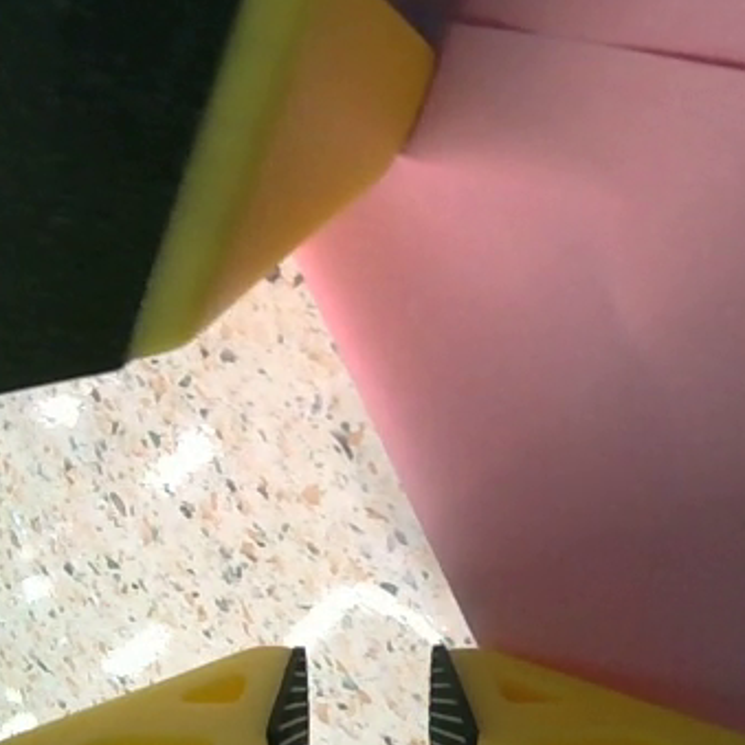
* **planar gripper move to the pink paper seen at (625,304):** right by 2 centimetres and up by 4 centimetres
* **lens-to-pink paper seen at (625,304) distance:** 8 centimetres
